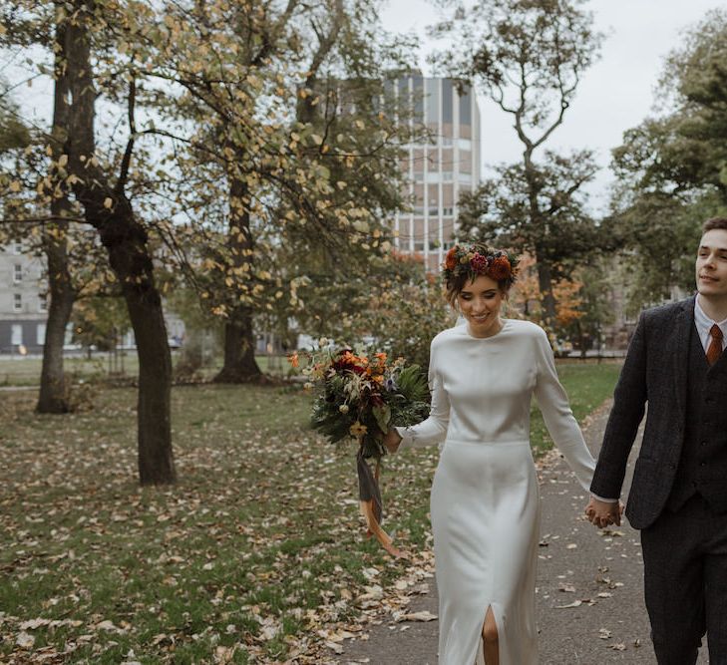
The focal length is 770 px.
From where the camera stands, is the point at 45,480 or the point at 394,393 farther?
the point at 45,480

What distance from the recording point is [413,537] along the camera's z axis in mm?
8102

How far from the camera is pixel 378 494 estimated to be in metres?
4.47

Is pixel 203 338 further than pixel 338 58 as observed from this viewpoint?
Yes

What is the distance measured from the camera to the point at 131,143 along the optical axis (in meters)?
9.52

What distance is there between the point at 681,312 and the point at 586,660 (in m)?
2.62

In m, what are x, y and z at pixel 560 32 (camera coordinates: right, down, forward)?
(9.94, -15.11, 38.62)

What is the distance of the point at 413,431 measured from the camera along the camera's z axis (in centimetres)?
423

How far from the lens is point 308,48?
29.0 meters

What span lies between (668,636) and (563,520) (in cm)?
556

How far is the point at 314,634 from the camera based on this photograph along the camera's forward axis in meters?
5.51

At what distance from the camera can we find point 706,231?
130 inches

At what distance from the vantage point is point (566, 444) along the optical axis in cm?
399

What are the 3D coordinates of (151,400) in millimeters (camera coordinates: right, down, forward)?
(-3082, 984, 11133)

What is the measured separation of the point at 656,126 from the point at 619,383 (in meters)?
33.6

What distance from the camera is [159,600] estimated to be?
21.0 feet

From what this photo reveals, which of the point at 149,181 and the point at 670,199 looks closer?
the point at 149,181

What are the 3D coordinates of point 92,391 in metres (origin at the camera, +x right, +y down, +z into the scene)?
(-8.36, 1.81, 23.64)

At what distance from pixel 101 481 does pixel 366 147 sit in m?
17.3

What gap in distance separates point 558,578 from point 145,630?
11.2ft

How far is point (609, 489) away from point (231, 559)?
4968 mm

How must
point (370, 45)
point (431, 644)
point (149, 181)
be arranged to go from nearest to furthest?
point (431, 644) → point (149, 181) → point (370, 45)

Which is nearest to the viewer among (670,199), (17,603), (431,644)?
(431,644)
